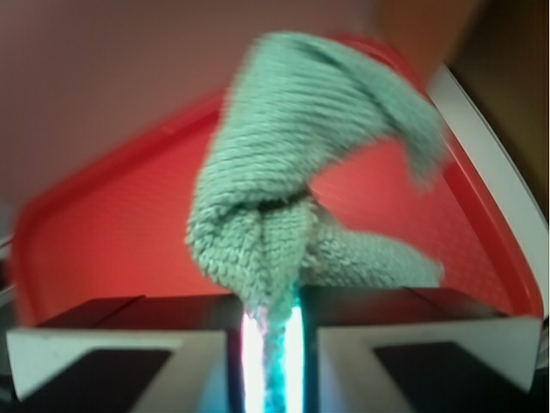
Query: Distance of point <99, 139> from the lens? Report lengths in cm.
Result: 25.1 centimeters
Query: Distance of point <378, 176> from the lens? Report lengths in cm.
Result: 22.5 centimeters
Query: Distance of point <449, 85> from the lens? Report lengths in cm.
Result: 23.0 centimeters
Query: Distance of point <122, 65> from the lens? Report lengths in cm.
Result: 20.4 centimeters
